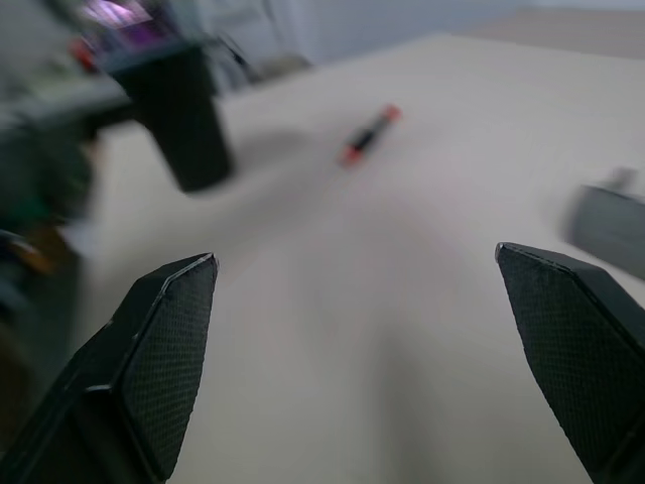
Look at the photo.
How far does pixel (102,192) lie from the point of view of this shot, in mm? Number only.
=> 434
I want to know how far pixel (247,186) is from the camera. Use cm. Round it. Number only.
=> 38
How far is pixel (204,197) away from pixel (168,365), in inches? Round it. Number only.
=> 13
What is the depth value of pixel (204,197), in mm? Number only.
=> 379
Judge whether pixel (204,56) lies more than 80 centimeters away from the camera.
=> no
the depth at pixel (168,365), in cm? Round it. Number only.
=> 7
